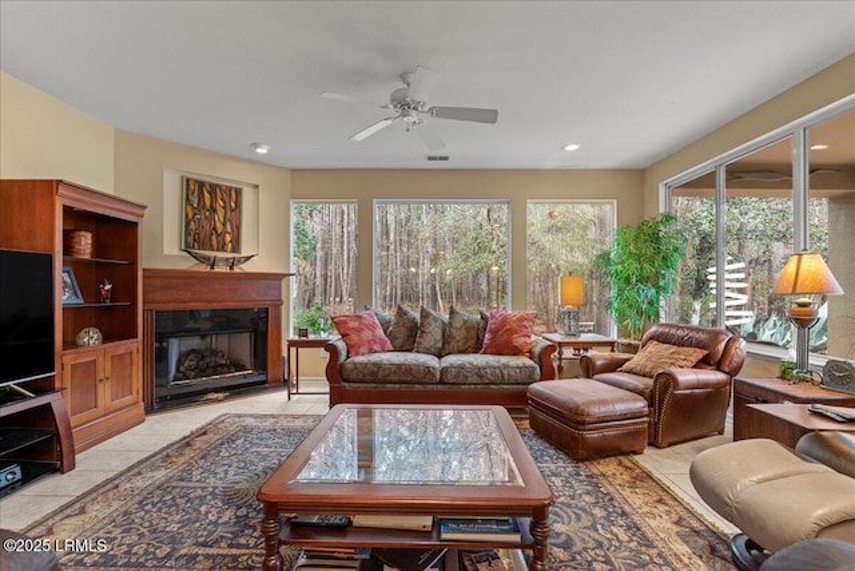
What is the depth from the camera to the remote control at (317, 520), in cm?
158.2
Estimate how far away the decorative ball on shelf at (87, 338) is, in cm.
325.7
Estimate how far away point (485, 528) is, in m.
1.527
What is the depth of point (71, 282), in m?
3.279
